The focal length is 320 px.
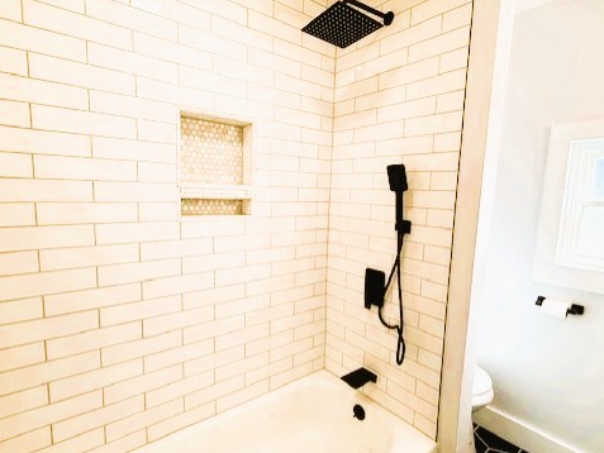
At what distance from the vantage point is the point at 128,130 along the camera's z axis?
1285 millimetres

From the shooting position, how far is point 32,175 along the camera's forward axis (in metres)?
1.12

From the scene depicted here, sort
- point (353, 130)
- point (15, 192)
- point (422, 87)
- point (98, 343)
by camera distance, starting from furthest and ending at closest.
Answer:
point (353, 130) > point (422, 87) > point (98, 343) > point (15, 192)

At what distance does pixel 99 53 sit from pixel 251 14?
749mm

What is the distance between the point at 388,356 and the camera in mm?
1746

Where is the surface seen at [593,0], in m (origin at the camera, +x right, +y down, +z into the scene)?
(1.56, -1.21, 1.73)

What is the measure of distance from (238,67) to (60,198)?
3.18 feet

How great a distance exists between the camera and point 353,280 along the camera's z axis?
6.27 ft

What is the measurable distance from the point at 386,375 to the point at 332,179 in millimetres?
1180

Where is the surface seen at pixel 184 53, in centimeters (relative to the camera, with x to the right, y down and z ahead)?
(-51, -75, 139)

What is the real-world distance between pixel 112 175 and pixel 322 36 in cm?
116

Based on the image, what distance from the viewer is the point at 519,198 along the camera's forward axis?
6.72 ft

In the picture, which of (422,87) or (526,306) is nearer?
(422,87)

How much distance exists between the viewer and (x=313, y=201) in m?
1.94

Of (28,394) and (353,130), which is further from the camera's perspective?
(353,130)

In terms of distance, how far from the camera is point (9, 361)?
3.70ft

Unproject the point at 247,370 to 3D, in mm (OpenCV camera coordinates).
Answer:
(-307, 806, 1776)

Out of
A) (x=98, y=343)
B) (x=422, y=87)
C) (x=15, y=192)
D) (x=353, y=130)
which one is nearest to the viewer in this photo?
(x=15, y=192)

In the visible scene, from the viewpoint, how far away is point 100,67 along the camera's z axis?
1.21 m

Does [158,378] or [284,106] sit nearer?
[158,378]

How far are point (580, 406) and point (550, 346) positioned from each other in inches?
13.2

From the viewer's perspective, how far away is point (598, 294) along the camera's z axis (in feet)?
5.73

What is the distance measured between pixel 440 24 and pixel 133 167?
1.48 meters
